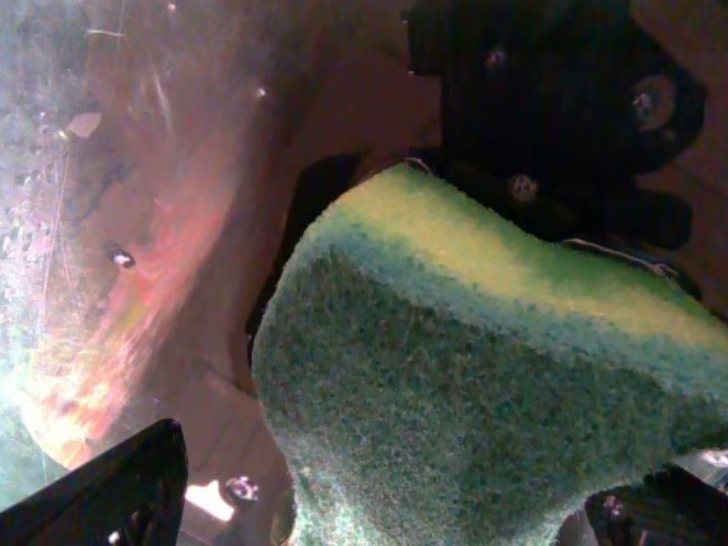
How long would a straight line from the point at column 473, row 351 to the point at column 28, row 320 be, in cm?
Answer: approximately 10 centimetres
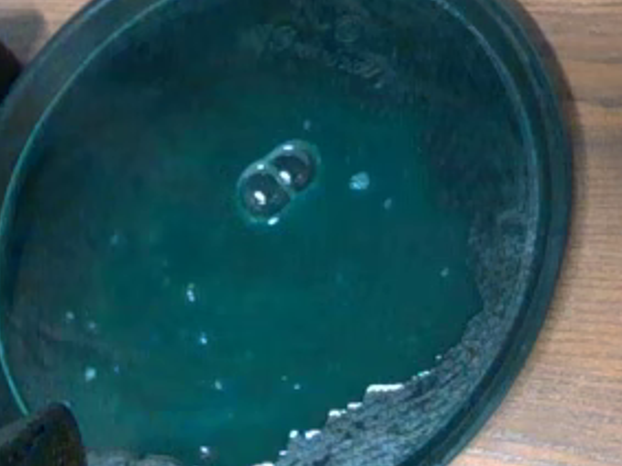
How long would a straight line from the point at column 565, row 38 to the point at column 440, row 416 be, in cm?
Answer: approximately 21 centimetres
